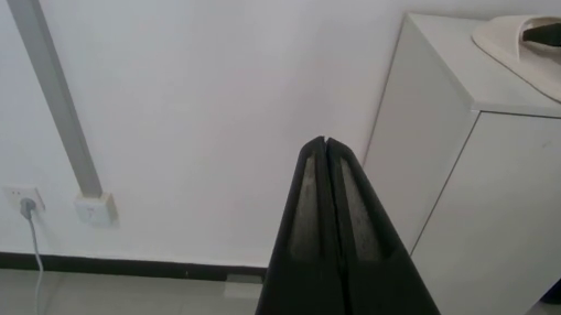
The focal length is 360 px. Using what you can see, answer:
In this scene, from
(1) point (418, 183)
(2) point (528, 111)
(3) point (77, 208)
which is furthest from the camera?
(3) point (77, 208)

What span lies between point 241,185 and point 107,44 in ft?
1.01

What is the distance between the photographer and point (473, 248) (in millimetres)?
400

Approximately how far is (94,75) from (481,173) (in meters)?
0.53

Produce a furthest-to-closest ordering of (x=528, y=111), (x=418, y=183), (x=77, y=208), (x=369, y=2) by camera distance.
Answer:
(x=77, y=208) > (x=369, y=2) > (x=418, y=183) > (x=528, y=111)

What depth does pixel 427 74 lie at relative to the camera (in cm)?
38.1

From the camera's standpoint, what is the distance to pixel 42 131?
0.59 m

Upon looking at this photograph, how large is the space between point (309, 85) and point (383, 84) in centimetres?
11.1

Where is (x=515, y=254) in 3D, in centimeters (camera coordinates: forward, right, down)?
(41.1, 28.2, 11.7)

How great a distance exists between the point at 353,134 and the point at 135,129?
1.165 ft

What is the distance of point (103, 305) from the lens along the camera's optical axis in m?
0.76

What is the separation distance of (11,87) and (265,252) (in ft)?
1.74

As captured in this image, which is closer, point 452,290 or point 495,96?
point 495,96

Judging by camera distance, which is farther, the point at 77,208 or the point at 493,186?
the point at 77,208

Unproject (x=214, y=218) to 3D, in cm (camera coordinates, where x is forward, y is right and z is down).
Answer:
(70.7, -13.0, 12.1)

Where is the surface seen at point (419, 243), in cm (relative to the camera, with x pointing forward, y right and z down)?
(39.0, 15.5, 9.7)

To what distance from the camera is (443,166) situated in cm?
32.6

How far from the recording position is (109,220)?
68.6 centimetres

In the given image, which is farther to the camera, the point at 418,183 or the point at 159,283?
the point at 159,283

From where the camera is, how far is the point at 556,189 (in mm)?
347

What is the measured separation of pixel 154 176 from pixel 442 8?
532 millimetres

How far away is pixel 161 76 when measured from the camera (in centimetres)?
53.6

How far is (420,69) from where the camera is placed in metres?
0.40
